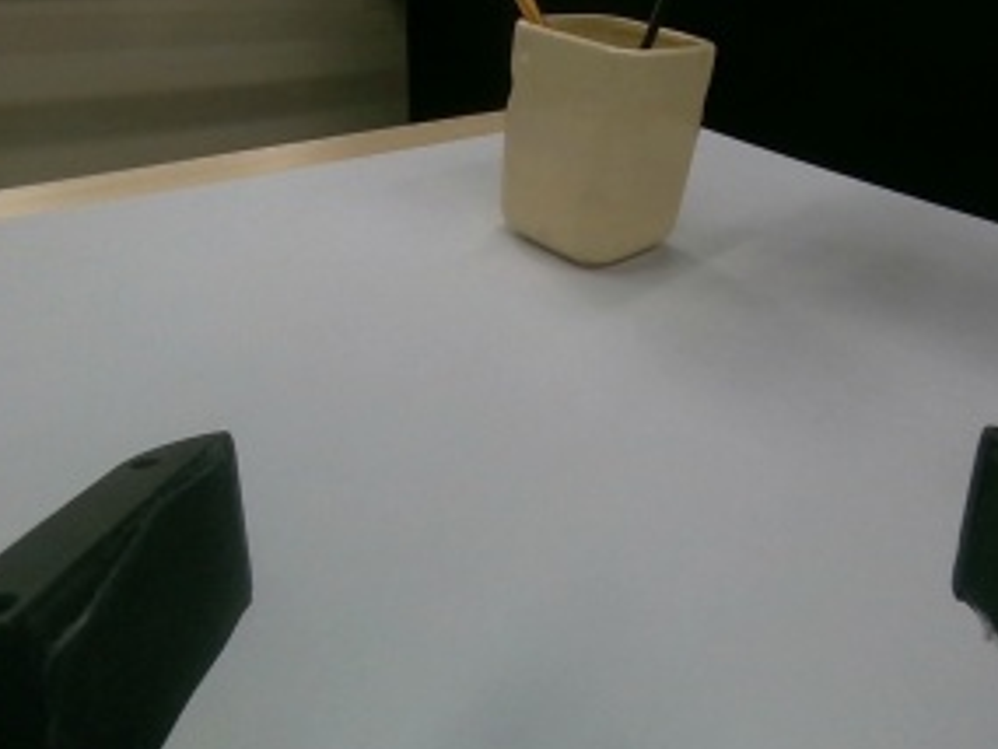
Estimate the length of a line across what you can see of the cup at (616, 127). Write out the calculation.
Physical span ≈ 10.0 cm
Edge pixels: (507, 122), (699, 131)
Span in pixels = sqrt((699 - 507)^2 + (131 - 122)^2) = 192 px
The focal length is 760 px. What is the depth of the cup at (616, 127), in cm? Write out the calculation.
Distance from the camera = focal length * physical span / span in pixels = 760 * 10.0 / 192 = 39.6 cm
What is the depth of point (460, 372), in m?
0.311
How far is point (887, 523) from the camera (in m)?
0.267
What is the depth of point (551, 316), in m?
0.358
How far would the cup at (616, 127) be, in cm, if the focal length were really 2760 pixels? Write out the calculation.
Distance from the camera = focal length * physical span / span in pixels = 2760 * 10.0 / 192 = 143.8 cm
